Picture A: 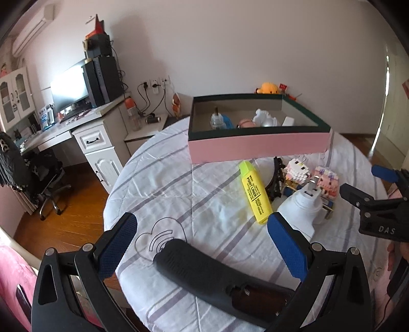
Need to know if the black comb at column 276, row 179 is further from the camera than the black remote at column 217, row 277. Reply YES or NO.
YES.
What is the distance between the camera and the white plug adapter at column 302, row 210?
12.7 centimetres.
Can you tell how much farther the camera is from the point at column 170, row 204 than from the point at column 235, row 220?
3.0 centimetres.
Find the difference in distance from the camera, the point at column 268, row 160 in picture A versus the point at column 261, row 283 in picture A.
14.9 centimetres.
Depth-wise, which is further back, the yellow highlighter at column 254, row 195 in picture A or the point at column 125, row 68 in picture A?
The point at column 125, row 68 in picture A.
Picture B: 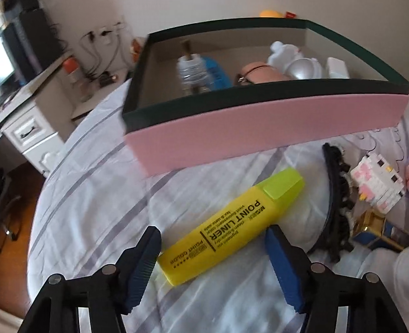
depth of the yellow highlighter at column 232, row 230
10.3 centimetres.
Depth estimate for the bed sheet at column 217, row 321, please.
8.3 centimetres.
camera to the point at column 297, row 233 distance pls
10.7 centimetres.
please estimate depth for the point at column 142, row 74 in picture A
108.5 centimetres.
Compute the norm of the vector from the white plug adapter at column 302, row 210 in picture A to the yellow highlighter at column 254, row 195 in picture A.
6.5 centimetres.
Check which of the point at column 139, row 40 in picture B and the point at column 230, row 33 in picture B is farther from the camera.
The point at column 139, row 40 in picture B.
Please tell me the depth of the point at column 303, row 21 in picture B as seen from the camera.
25.2 centimetres.
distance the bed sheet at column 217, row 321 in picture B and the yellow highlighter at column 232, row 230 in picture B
5.2 centimetres.
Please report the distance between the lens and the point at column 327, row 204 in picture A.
14.8 centimetres.
